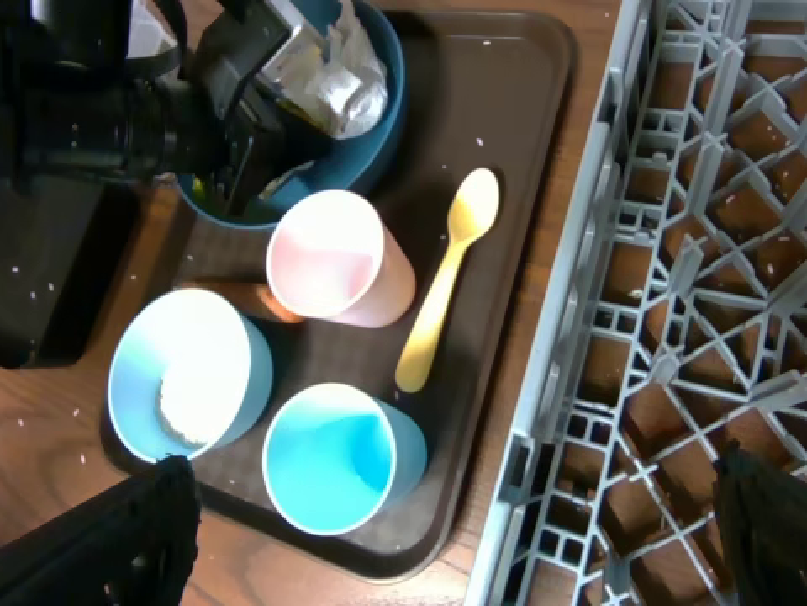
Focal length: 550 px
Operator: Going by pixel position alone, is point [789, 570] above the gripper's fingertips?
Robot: no
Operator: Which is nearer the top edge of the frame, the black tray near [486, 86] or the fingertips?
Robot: the black tray near [486, 86]
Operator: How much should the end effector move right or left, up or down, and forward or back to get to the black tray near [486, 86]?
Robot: right 29 mm, then up 47 mm, then forward 369 mm
